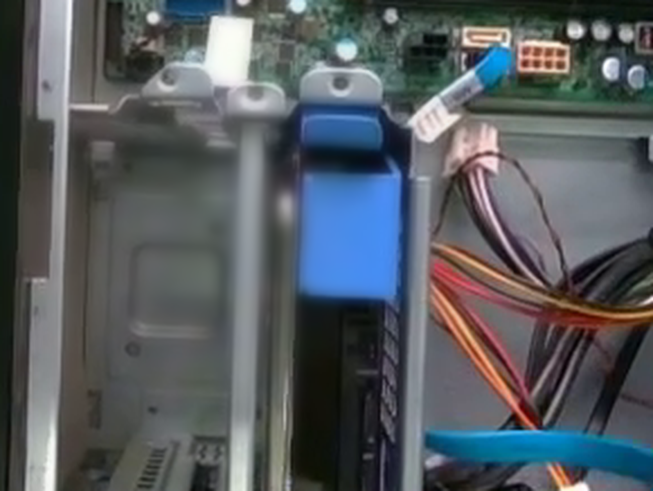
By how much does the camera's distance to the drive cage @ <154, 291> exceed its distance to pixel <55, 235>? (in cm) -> 16.8
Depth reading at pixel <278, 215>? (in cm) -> 20.0
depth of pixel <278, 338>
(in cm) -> 20.0
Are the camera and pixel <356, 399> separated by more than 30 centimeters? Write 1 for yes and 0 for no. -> 0
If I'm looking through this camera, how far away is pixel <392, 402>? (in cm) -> 20.7
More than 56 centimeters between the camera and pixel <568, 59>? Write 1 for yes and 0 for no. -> 0
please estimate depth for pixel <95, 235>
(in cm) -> 34.0
